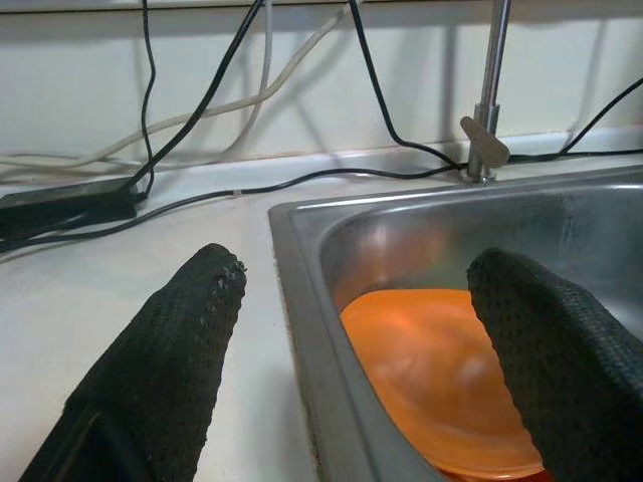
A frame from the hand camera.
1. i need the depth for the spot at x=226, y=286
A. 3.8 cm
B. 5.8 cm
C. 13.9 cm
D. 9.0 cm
D.
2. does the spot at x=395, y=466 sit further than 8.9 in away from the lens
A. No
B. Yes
A.
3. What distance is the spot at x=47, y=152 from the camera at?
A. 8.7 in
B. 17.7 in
B.
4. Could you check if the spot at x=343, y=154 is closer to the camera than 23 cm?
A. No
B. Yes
A.
